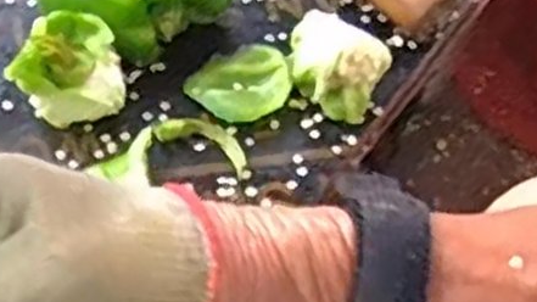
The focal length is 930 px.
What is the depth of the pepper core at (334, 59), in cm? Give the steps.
Edge pixels: (289, 39), (375, 88)
Physical span ~ 4.8 cm
Span in the image = sqrt((375 - 289)**2 + (88 - 39)**2) = 99 px
Depth = focal length * physical span / span in the image = 930 * 4.8 / 99 = 45.1 cm
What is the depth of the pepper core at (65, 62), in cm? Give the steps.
Edge pixels: (3, 73), (123, 74)
Physical span ~ 5.9 cm
Span in the image = sqrt((123 - 3)**2 + (74 - 73)**2) = 120 px
Depth = focal length * physical span / span in the image = 930 * 5.9 / 120 = 45.7 cm
